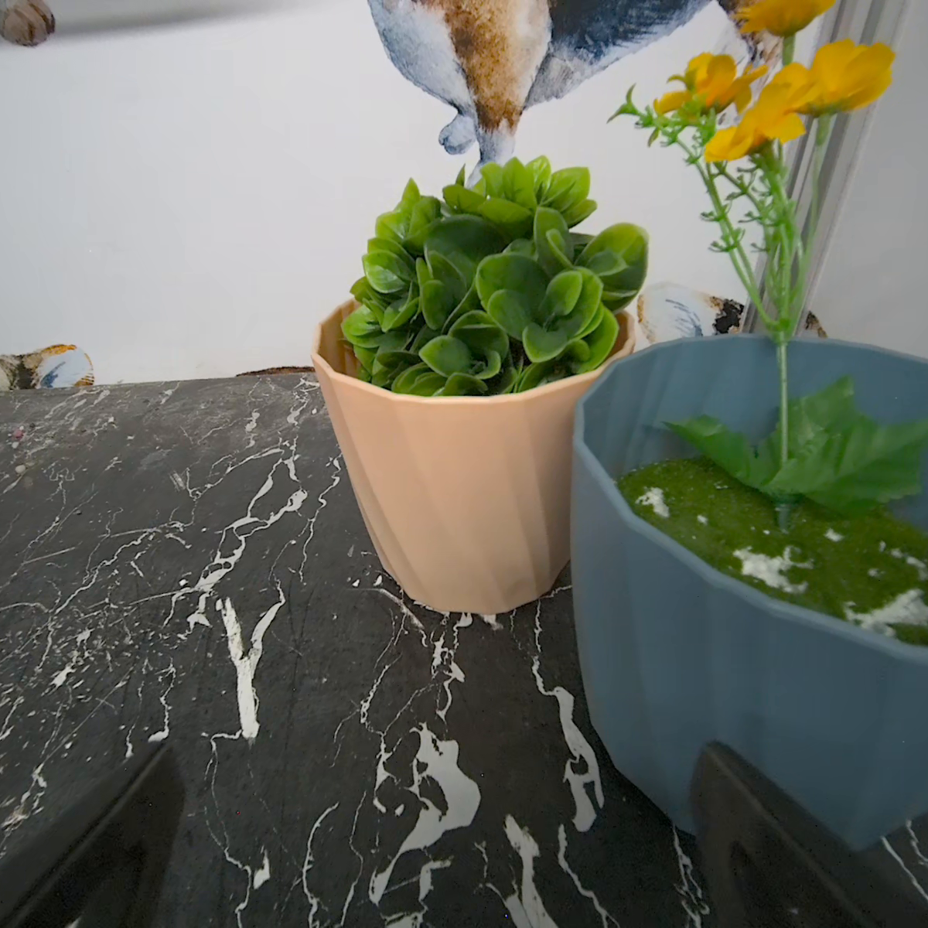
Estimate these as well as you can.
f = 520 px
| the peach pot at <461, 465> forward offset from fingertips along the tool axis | 10.6 centimeters |
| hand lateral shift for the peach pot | Right by 0.7 centimeters |
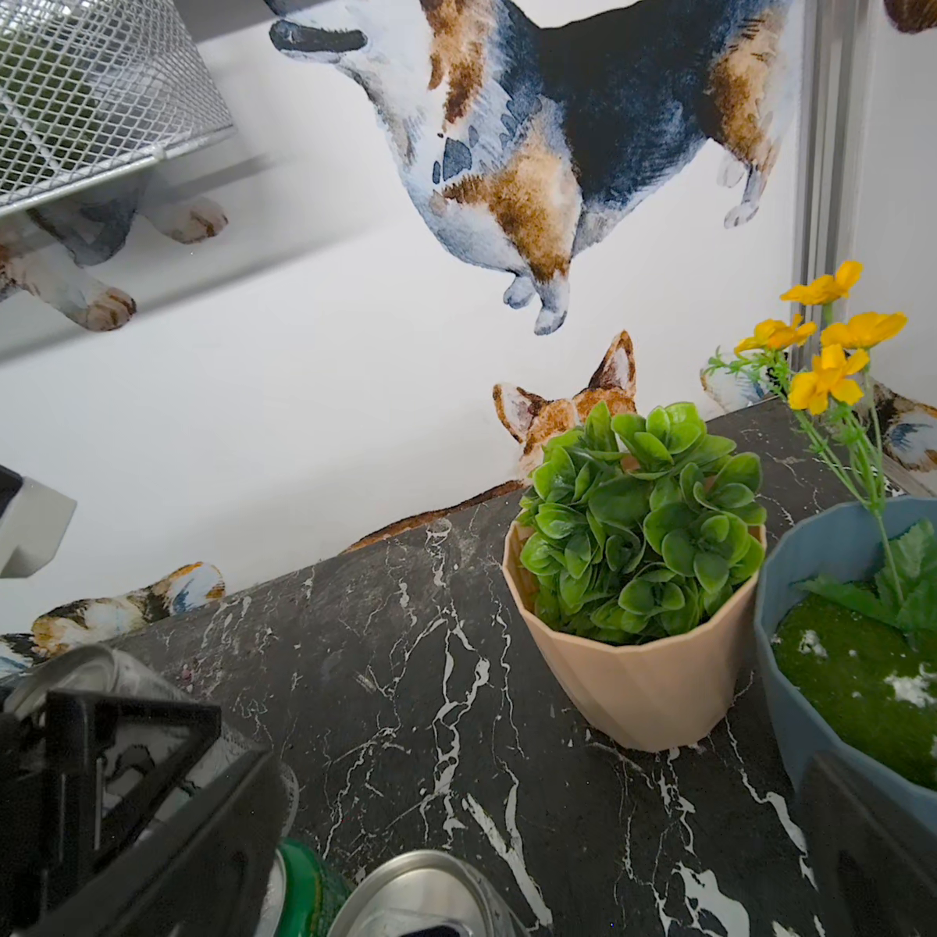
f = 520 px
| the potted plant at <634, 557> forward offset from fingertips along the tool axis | 14.2 centimeters |
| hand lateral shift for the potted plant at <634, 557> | Right by 4.2 centimeters |
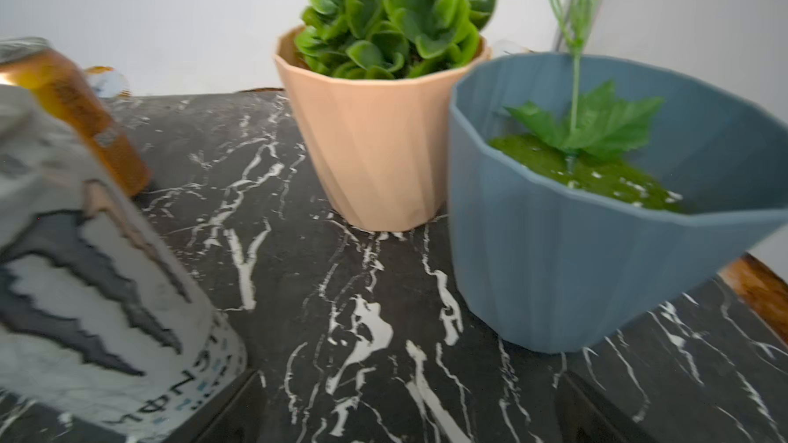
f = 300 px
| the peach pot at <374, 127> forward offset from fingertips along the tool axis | 10.2 centimeters |
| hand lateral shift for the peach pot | Left by 2.1 centimeters |
